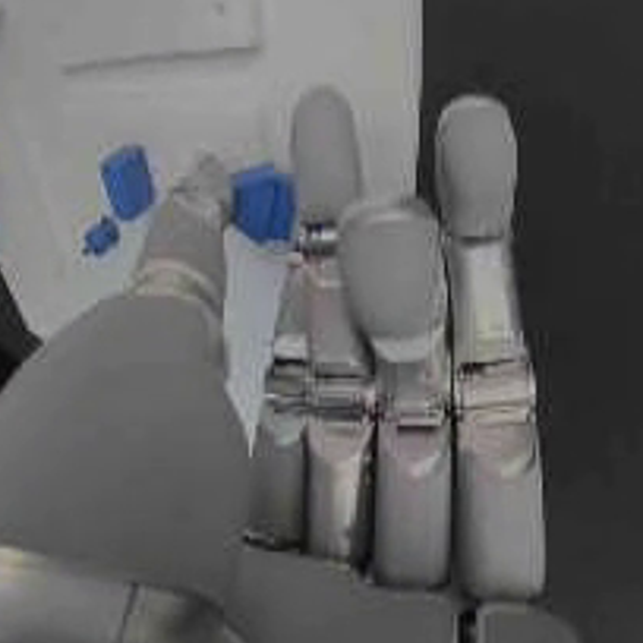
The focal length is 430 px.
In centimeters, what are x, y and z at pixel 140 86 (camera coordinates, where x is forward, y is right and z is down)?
(15.2, -7.1, -7.8)

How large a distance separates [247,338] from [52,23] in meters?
0.152

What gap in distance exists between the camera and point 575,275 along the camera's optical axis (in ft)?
0.419

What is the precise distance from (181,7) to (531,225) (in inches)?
4.92

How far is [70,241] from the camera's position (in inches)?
9.58

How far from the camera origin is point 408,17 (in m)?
0.106

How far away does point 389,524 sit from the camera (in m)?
0.087

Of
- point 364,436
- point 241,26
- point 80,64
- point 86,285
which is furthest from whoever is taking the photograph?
point 86,285

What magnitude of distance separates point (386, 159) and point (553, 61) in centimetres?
5.6

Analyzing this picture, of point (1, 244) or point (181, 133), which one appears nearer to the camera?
point (181, 133)

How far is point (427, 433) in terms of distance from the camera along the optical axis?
3.47 inches

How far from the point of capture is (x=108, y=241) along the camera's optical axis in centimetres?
21.3

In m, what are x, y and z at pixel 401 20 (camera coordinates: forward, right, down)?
(0.107, 0.025, -0.066)

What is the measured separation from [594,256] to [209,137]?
0.138 m

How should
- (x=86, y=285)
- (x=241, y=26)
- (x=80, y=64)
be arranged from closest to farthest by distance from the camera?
(x=241, y=26) < (x=80, y=64) < (x=86, y=285)

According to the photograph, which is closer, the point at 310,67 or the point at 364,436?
the point at 364,436

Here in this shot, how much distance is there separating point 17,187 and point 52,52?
12.4cm

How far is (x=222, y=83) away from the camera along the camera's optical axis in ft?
0.453

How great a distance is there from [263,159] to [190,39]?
0.043 metres

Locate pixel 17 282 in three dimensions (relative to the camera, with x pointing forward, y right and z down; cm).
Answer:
(33.2, -28.6, -2.9)

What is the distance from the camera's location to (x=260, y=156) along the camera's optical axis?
14.8cm

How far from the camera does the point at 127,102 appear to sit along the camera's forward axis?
0.518ft
